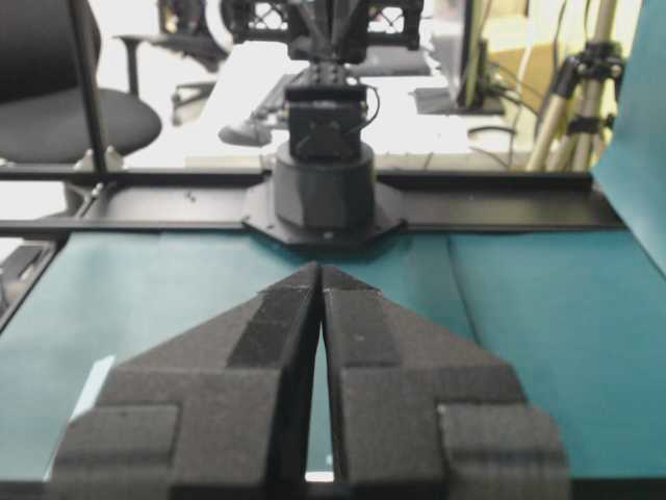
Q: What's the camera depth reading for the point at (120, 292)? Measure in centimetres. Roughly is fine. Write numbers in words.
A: Sixty-nine centimetres
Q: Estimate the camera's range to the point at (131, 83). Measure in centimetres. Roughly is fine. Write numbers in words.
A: One hundred eighty-nine centimetres
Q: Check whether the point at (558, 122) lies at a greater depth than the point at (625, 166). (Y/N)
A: Y
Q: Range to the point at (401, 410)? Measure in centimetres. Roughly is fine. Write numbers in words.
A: Eight centimetres
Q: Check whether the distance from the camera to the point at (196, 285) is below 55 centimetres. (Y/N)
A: N
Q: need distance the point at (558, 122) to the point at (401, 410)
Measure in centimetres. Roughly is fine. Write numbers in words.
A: One hundred four centimetres
